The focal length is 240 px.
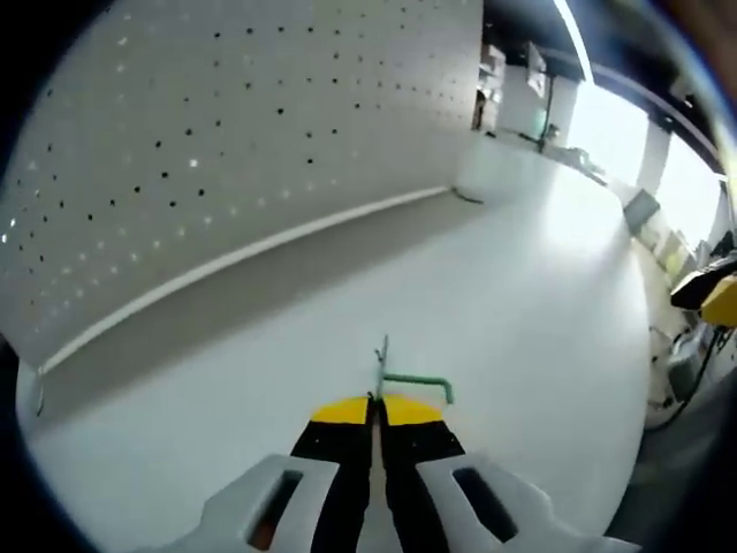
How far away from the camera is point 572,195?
53.2 centimetres

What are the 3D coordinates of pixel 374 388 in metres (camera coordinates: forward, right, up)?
(0.134, 0.001, -0.063)

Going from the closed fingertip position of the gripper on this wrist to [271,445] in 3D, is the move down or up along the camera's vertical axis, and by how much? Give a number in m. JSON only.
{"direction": "down", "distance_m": 0.039}

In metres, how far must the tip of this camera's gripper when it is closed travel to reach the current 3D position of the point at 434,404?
0.044

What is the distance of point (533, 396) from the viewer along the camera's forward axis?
0.408 feet

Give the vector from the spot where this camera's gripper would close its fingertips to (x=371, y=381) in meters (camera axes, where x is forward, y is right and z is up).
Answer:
(0.013, 0.002, -0.009)

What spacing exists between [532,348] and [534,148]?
204.9 cm

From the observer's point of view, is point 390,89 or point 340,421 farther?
point 390,89

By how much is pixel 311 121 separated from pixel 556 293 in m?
0.291

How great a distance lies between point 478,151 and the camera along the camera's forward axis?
2.451ft

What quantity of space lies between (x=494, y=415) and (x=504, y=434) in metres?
0.015

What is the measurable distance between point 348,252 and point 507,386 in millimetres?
176

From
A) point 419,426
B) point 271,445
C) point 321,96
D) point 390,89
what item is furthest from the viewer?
point 390,89

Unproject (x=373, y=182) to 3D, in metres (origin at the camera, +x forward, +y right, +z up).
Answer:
(0.274, 0.001, 0.116)

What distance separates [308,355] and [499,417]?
0.127 m

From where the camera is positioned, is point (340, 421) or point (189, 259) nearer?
point (340, 421)

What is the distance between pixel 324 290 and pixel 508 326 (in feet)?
0.491

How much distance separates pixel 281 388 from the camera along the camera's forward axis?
0.129 m

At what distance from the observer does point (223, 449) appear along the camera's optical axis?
0.309 ft

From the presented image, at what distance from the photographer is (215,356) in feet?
0.455

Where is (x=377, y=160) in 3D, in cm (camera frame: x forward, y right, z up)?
(25.5, 0.5, 13.7)

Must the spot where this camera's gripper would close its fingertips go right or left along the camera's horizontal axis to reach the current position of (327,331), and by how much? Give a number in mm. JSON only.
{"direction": "left", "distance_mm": 28}

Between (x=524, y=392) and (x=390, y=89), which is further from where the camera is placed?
(x=390, y=89)

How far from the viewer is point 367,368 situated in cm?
14.4

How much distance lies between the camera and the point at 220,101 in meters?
0.121

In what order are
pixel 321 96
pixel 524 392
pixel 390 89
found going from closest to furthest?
1. pixel 524 392
2. pixel 321 96
3. pixel 390 89

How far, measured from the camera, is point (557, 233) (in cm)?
30.5
